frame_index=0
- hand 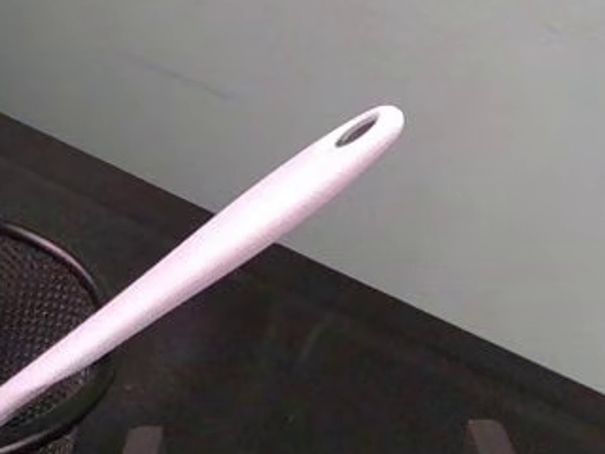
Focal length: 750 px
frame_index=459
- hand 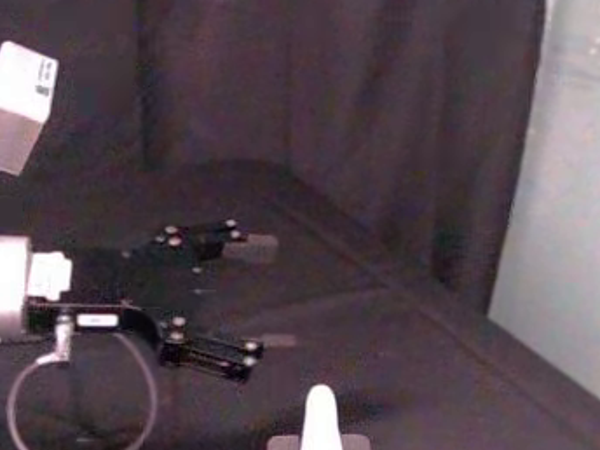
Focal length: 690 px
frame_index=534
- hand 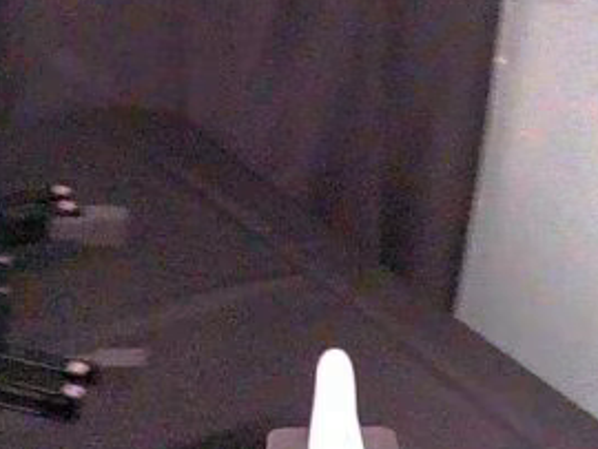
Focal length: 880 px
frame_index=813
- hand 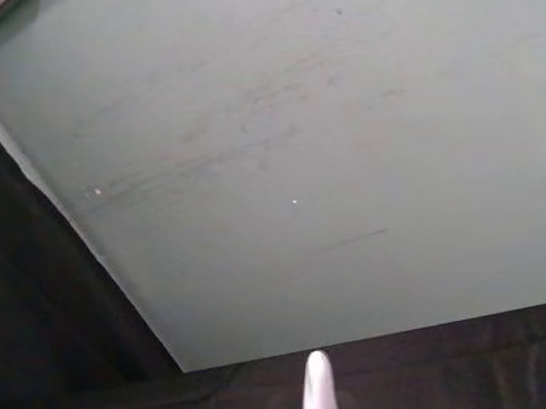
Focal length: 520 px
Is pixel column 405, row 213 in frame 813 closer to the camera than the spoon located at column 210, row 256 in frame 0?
no
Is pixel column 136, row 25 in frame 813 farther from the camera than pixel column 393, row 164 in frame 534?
no
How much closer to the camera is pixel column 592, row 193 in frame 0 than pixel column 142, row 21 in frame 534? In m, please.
0.119 m
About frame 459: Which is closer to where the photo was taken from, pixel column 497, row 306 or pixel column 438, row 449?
pixel column 438, row 449
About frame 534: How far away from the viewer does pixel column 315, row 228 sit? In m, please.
0.671 m
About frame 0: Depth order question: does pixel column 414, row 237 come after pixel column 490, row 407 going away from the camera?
yes
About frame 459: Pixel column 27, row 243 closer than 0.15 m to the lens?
no
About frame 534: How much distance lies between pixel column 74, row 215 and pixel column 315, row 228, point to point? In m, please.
0.296 m
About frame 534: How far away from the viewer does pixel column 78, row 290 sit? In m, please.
0.571 m
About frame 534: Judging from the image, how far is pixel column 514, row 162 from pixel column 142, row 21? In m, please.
0.402 m
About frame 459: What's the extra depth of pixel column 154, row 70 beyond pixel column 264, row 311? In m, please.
0.209 m
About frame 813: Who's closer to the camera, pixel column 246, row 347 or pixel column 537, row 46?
pixel column 537, row 46
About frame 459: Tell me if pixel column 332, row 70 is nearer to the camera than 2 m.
yes
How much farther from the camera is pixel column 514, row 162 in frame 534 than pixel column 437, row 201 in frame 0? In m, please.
0.161 m
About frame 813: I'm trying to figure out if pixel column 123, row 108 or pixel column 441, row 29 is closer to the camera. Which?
pixel column 441, row 29
